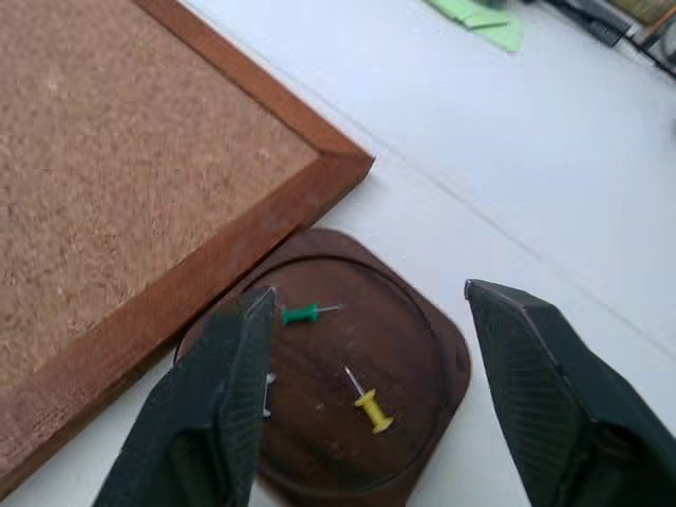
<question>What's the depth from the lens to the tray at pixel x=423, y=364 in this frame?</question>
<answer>approx. 15.2 cm</answer>
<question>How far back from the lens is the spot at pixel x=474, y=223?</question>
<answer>approx. 20.8 cm</answer>
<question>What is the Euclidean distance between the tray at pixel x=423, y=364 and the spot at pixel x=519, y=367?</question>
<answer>approx. 7.7 cm</answer>
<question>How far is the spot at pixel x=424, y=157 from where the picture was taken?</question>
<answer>approx. 22.1 cm</answer>
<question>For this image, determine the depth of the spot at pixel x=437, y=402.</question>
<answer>approx. 14.6 cm</answer>
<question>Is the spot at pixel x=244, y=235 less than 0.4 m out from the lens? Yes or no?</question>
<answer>yes</answer>
